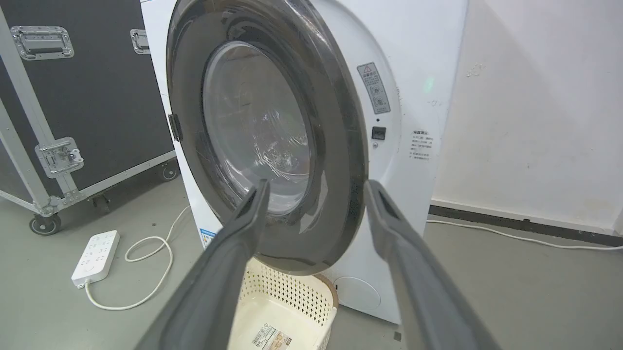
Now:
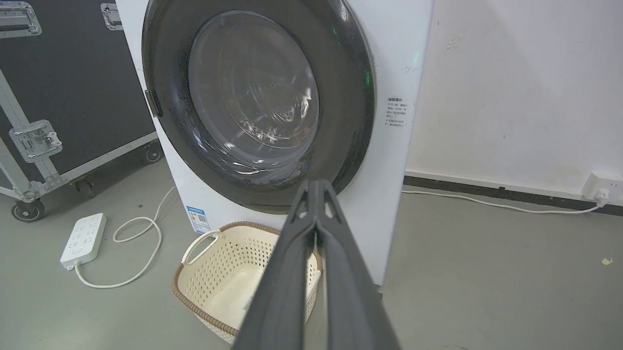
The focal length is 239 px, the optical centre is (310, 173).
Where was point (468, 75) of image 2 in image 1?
[489, 103]
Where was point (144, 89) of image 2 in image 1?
[167, 113]
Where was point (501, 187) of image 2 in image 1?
[526, 219]
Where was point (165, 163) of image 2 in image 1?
[180, 181]
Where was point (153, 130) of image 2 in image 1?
[171, 149]
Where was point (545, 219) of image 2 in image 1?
[574, 255]
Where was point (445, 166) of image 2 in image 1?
[465, 195]
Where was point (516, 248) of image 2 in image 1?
[545, 287]
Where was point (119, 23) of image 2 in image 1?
[146, 47]
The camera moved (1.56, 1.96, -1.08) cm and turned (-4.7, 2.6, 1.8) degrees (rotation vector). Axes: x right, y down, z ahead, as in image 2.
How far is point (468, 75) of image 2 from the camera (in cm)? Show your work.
Match in image 1: (489, 103)
Lens distortion: small
Without the rotation = (489, 103) rotated by (4.7, -2.6, -1.8) degrees = (475, 78)
Shift in x = 475 - 468 = 7 px, too small to triangulate
Depth ≈ 76.6 cm
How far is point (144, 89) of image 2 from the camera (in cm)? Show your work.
Match in image 1: (167, 113)
Lens distortion: small
Without the rotation = (167, 113) rotated by (4.7, -2.6, -1.8) degrees = (146, 95)
Shift in y = 95 - 89 = 6 px, too small to triangulate
Depth ≈ 54.0 cm
